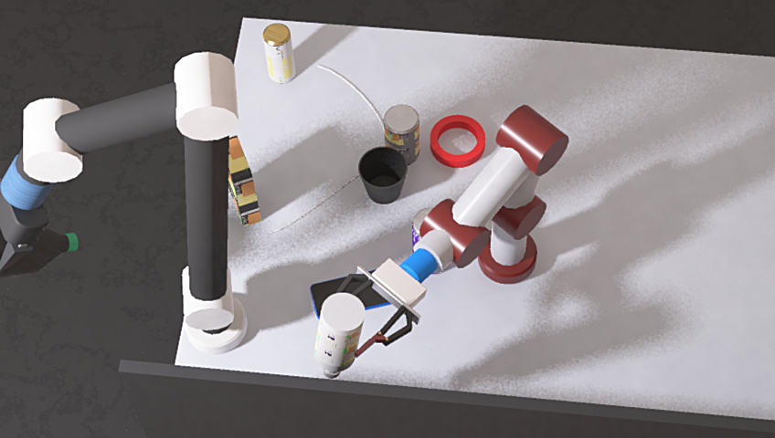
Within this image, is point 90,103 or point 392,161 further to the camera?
point 90,103

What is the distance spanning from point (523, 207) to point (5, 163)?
2.804 ft

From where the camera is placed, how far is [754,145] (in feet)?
9.52

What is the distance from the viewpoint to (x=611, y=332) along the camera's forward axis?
2716 millimetres

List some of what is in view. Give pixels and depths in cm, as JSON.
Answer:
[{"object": "bottle", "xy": [338, 333], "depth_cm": 231.9}, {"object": "cup", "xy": [383, 173], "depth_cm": 288.2}]

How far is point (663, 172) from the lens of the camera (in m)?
2.88

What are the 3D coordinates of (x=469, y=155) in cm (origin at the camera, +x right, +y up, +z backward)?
(15.5, 12.0, -288.0)

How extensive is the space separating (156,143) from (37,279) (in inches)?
18.07

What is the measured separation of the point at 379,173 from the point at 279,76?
0.960 feet

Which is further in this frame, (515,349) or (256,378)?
(515,349)

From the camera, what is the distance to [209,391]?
2.37 metres

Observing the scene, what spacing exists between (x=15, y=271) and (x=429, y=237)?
2.194 ft

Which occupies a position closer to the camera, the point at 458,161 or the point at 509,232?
the point at 509,232

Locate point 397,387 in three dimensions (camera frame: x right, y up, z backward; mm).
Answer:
(15, -257, -2317)

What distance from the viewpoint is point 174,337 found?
3.54 metres

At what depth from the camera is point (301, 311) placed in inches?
108.38

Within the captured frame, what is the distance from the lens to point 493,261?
2754mm

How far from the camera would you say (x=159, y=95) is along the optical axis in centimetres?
211.4
